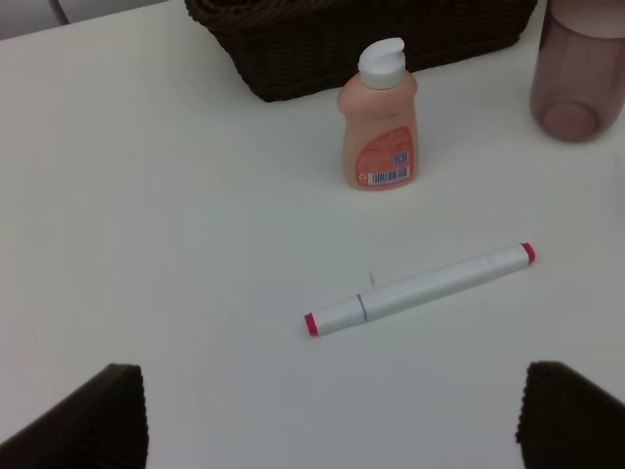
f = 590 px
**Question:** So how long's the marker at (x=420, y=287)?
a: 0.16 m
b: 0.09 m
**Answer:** a

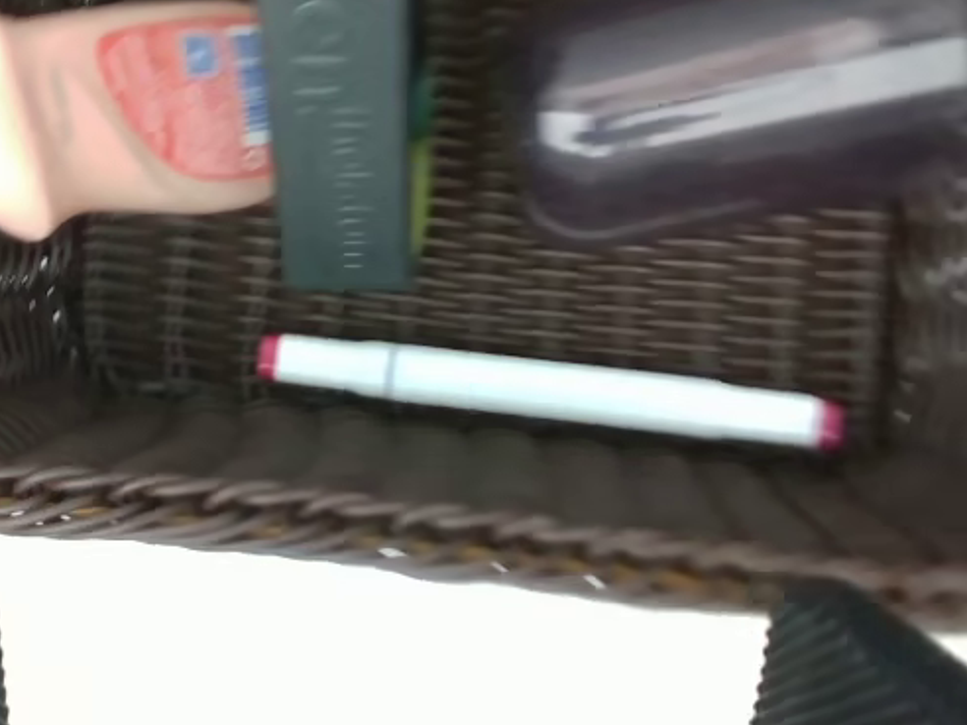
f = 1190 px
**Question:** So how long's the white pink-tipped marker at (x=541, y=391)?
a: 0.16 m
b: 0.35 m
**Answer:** a

